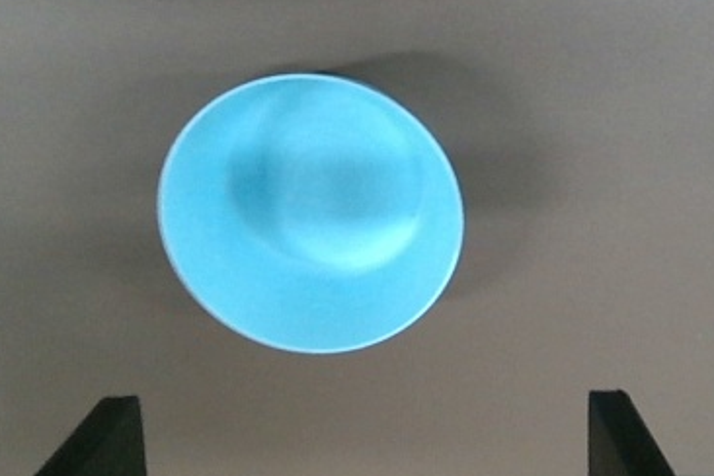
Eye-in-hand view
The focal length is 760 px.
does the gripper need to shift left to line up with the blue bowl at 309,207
Yes.
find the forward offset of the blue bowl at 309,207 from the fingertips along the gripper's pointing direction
18 cm.
